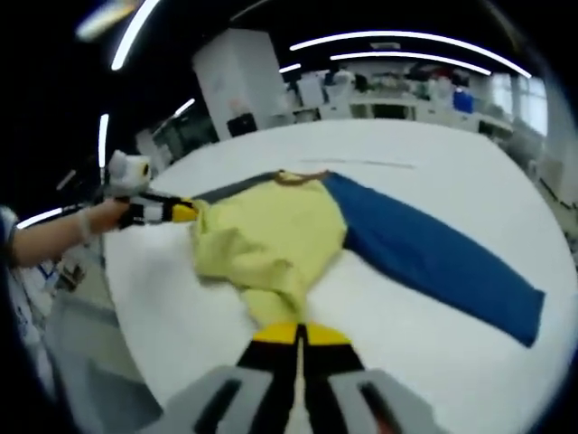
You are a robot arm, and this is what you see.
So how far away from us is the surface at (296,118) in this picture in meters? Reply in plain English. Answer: Roughly 2.837 m from the viewpoint.
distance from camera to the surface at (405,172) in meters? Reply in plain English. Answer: I'd estimate 0.334 m.
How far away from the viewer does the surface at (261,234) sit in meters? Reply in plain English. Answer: Its depth is about 0.281 m.
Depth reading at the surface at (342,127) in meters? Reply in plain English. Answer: Around 0.734 m.
